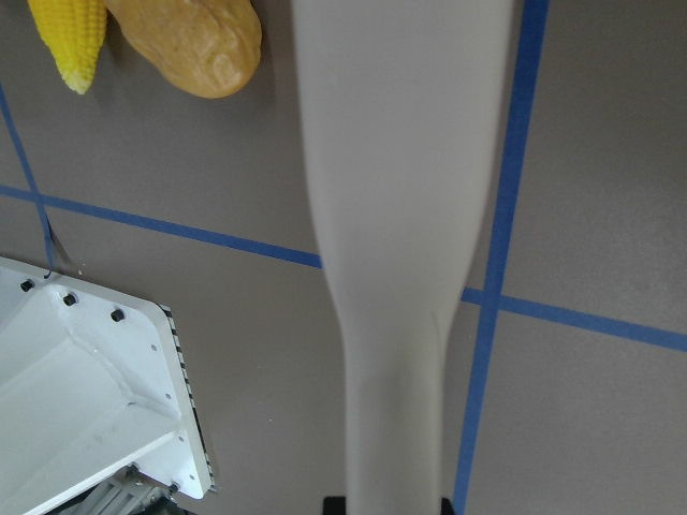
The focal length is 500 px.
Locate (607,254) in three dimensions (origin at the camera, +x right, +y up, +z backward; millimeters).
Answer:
(130, 1, -246)

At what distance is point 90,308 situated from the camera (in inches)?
17.88

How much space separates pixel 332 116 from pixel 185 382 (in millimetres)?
388

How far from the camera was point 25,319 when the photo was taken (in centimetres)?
44.6

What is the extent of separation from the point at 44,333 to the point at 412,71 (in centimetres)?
45.5

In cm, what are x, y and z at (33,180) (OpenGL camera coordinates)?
(-26.6, 6.4, -42.4)

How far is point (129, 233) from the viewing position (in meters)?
0.40

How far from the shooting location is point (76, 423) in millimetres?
461

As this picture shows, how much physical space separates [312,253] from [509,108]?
0.15 meters

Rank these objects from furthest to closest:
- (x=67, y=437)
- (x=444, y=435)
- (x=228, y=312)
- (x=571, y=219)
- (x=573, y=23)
(x=67, y=437) → (x=228, y=312) → (x=444, y=435) → (x=571, y=219) → (x=573, y=23)

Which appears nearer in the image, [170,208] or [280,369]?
[170,208]

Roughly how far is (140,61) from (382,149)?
0.23 metres

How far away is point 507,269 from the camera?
0.893 ft

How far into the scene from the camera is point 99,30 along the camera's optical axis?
29.8 cm

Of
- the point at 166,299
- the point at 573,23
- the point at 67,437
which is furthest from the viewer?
the point at 67,437

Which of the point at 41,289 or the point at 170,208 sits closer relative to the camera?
the point at 170,208

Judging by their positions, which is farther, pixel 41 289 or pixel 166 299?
pixel 41 289

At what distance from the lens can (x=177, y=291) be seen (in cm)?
41.0

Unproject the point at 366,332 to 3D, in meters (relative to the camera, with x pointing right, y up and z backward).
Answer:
(0.008, -0.026, -0.172)

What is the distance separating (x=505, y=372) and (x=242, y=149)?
8.44 inches

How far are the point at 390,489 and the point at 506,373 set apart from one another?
19.0cm

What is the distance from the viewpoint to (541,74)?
0.22 m

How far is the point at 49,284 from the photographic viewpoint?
0.46 meters
